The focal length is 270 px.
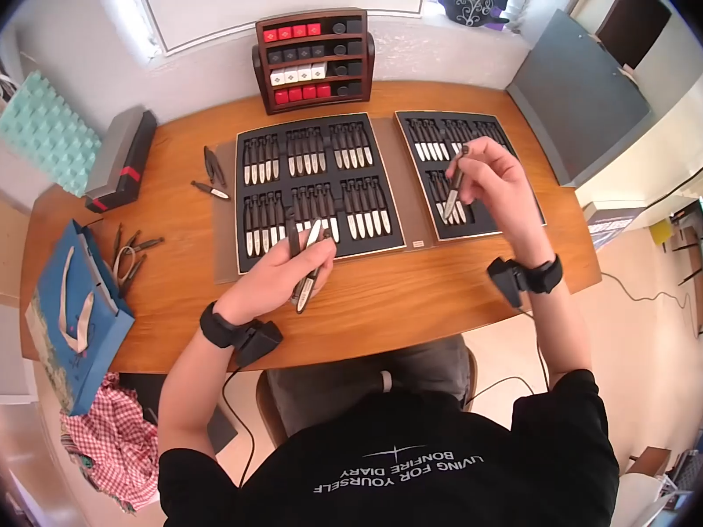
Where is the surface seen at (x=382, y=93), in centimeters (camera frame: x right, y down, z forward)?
(6.4, -34.1, 46.2)

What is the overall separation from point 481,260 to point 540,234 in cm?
13.8

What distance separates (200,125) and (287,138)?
212mm

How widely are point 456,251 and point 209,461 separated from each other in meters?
0.448

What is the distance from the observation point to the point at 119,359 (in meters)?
0.310

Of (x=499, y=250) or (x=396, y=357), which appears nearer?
(x=499, y=250)

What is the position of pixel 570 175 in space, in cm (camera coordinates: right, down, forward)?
(46.3, -18.5, 40.7)

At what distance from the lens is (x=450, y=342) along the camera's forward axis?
52.3 centimetres

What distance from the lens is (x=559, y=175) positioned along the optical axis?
42.0 cm

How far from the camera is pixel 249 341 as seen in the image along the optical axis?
283 millimetres

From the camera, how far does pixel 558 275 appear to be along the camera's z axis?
0.246 meters

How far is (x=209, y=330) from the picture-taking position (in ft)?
0.849

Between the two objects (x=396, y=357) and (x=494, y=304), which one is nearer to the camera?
(x=494, y=304)

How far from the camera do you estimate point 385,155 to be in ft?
1.297

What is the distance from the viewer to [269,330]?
0.290 metres

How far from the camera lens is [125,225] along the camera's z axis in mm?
357

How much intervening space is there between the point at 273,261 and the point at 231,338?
4.19 inches

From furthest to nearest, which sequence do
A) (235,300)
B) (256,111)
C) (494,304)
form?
(256,111) → (494,304) → (235,300)

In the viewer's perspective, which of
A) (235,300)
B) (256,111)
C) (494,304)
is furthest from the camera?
(256,111)

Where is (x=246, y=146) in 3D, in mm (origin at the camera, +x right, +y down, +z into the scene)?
(-168, -188, 383)

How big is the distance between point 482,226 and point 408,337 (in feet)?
0.656

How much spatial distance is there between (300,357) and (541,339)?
33.0 centimetres
